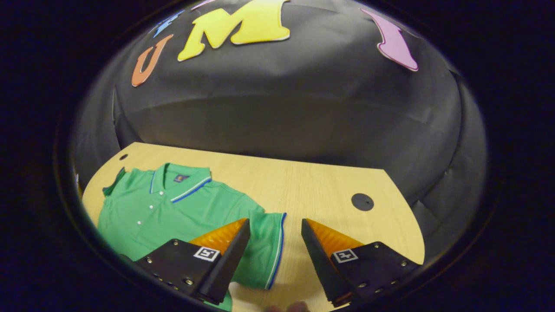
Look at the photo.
closest between the surface at 234,163 and the surface at 333,103	The surface at 333,103.
camera range to the surface at 220,205	22.4 centimeters.
proximity winner the surface at 168,124 vs the surface at 290,201	The surface at 290,201.
estimated 3D distance, the surface at 220,205 to the surface at 333,103	33.9 centimeters.
camera depth of the surface at 298,93	27.6 centimeters.
range to the surface at 193,188	25.3 centimeters.
